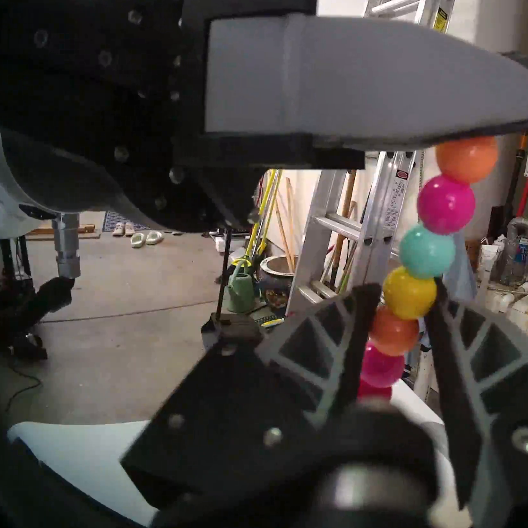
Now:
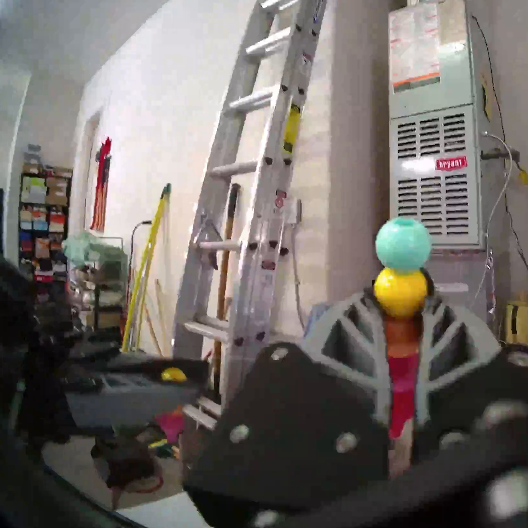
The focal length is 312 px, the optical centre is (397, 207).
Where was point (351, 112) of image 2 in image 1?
[498, 23]
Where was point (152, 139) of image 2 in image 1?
hidden
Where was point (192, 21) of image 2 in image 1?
out of view
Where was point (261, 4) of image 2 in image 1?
out of view
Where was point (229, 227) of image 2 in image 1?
hidden
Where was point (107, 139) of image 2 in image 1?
hidden
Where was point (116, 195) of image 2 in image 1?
hidden
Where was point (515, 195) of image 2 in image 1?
out of view
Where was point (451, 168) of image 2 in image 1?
out of view
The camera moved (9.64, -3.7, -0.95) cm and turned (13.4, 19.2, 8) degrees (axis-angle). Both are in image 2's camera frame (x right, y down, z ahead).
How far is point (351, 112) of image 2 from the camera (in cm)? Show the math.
Same point in image 1: (498, 23)
Lens distortion: too large to triangulate
Depth ≈ 152.0 cm
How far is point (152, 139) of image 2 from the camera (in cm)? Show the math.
Same point in image 1: hidden, so can't triangulate
Depth ≈ 211.0 cm
